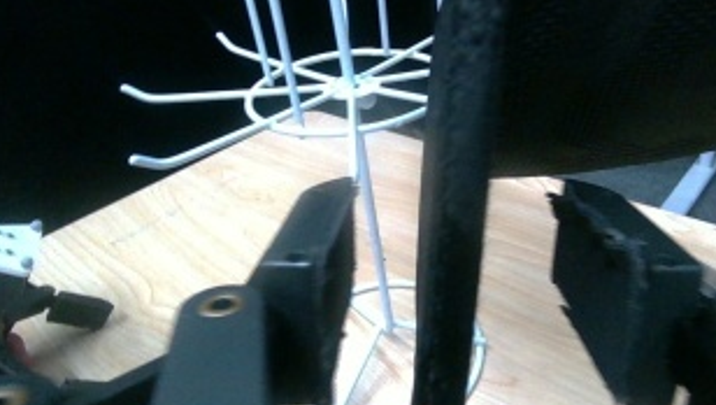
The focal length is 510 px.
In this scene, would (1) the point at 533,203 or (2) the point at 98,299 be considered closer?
(2) the point at 98,299

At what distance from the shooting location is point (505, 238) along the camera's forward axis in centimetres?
45.4

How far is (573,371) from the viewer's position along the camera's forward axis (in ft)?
1.082

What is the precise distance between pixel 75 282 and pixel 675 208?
1500 millimetres

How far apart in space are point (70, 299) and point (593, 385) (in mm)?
391

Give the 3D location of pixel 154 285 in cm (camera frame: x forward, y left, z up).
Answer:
(47.2, 18.1, -7.4)

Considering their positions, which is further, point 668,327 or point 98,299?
point 98,299

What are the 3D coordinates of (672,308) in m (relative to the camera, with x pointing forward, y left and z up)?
(0.070, -0.046, -0.016)

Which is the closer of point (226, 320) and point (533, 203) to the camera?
point (226, 320)

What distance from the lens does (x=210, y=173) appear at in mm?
643

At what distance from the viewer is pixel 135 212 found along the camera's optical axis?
0.587m

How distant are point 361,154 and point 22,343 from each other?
32.9cm

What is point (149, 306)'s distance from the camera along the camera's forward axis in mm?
449

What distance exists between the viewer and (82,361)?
40.5 cm

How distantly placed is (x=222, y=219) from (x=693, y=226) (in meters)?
0.464

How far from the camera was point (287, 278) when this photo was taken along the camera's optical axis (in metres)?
0.076

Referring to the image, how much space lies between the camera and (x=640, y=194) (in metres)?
1.540

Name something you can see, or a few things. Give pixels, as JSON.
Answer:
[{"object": "rack", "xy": [349, 94]}]
